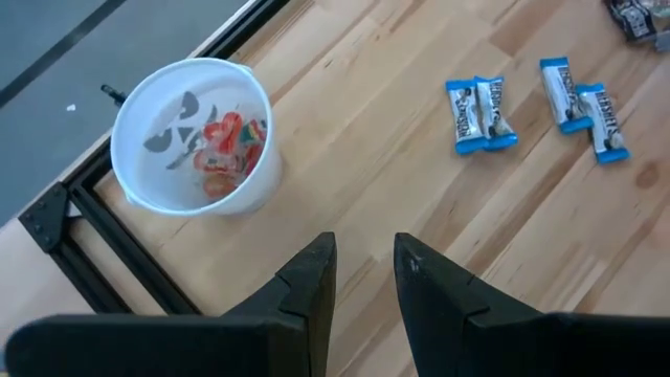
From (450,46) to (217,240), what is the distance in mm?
370

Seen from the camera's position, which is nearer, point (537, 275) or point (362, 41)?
point (537, 275)

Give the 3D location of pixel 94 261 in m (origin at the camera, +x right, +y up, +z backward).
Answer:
(-0.283, -0.082, -0.391)

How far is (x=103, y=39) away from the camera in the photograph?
152.9 cm

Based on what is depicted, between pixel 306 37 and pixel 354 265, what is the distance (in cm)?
29.8

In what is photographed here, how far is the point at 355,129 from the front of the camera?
408mm

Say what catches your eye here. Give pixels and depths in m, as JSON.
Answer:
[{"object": "white basket", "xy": [194, 136], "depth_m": 0.385}]

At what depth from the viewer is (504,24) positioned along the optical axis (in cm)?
42.6

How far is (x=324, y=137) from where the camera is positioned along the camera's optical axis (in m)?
0.41

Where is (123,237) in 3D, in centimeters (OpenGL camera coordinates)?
(-24.4, -5.2, -38.3)

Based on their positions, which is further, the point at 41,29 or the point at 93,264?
the point at 41,29

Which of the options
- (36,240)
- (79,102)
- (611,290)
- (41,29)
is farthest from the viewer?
(41,29)

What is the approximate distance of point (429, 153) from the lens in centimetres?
39.5

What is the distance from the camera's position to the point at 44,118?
1.45 m

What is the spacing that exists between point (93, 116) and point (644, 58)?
175.2cm

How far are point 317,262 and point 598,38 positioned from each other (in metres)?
0.51

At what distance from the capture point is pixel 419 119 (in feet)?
1.33

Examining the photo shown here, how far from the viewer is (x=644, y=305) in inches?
13.42
